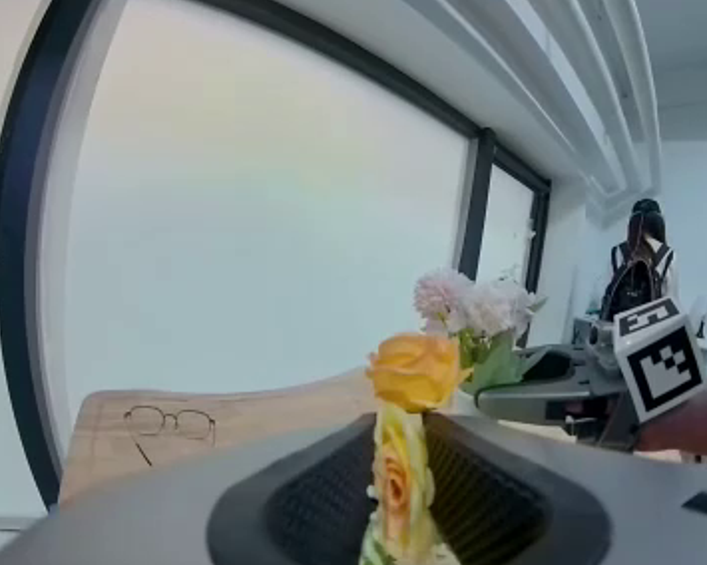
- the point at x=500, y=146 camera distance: 1387 millimetres
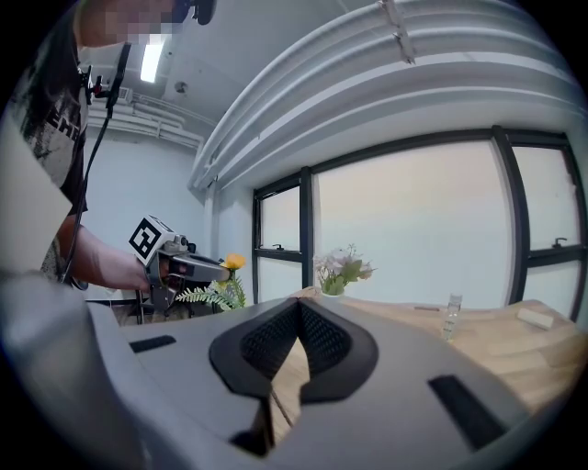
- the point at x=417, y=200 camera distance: 724 millimetres
